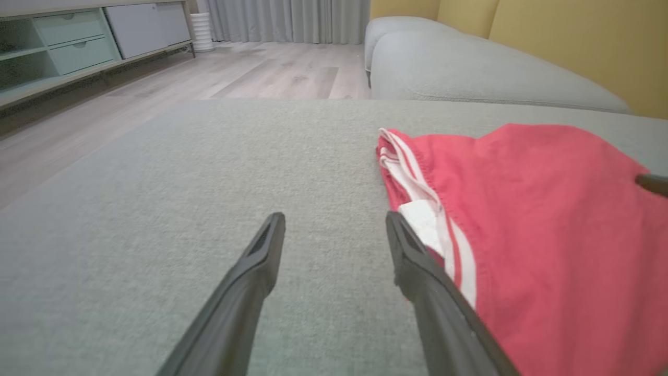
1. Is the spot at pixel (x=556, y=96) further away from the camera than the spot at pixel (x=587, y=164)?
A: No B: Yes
B
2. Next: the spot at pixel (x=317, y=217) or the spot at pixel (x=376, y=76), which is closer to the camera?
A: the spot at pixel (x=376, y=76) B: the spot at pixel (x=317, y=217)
B
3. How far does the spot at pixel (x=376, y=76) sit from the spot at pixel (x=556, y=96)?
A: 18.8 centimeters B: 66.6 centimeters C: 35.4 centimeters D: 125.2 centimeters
B
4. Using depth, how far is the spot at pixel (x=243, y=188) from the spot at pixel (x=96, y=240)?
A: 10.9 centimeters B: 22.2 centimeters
A
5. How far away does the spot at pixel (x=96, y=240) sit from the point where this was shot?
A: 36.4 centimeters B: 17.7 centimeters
B
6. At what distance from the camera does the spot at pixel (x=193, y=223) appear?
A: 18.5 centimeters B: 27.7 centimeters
A
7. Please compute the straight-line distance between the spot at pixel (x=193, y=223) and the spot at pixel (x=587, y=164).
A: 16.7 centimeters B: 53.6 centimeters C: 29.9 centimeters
C
